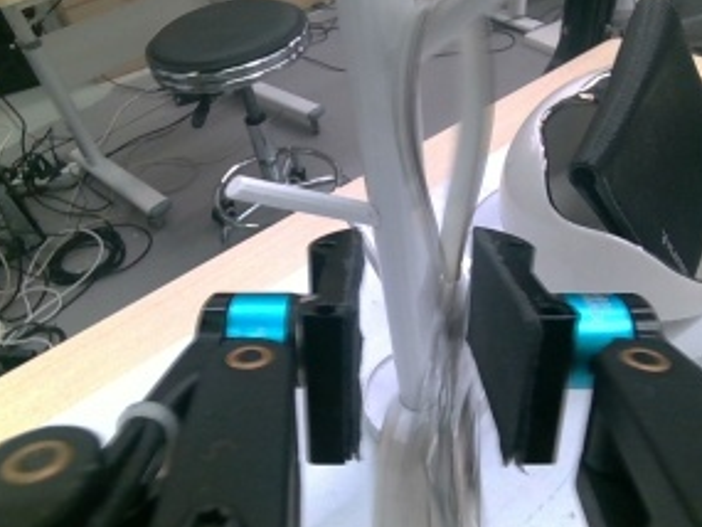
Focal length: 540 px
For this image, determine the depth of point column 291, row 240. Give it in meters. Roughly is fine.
Approx. 0.41 m.
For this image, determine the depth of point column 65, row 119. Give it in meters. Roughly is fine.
Approx. 1.54 m.
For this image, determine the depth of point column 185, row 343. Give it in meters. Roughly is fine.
Approx. 0.33 m.
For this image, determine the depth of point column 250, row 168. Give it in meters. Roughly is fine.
Approx. 1.45 m.
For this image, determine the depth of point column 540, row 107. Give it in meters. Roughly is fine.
Approx. 0.26 m.
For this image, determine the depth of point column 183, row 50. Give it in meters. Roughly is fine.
Approx. 0.98 m.
